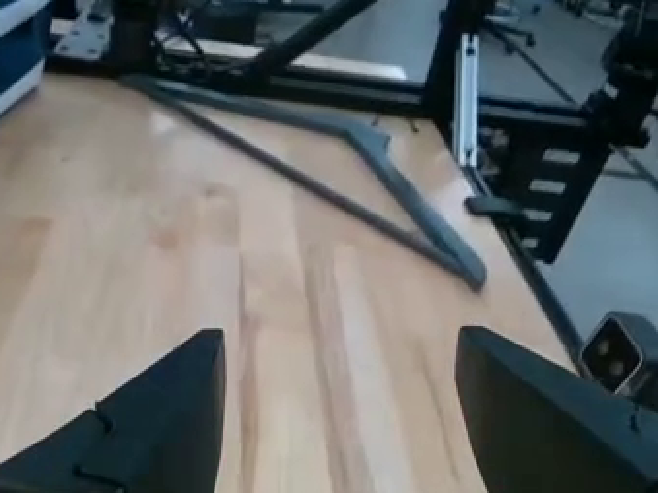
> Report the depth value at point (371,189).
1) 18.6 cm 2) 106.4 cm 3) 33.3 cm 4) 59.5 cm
4)
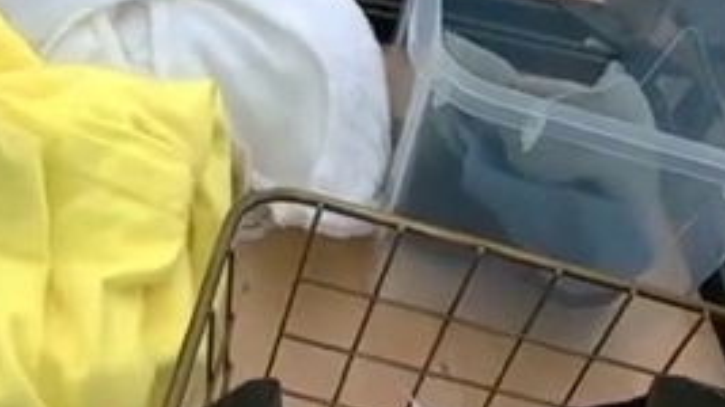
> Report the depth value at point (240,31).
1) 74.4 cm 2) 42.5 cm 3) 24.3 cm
2)
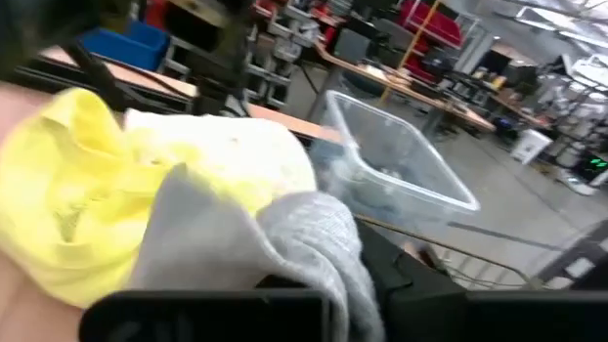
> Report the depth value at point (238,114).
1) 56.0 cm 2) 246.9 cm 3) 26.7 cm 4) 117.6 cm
1)
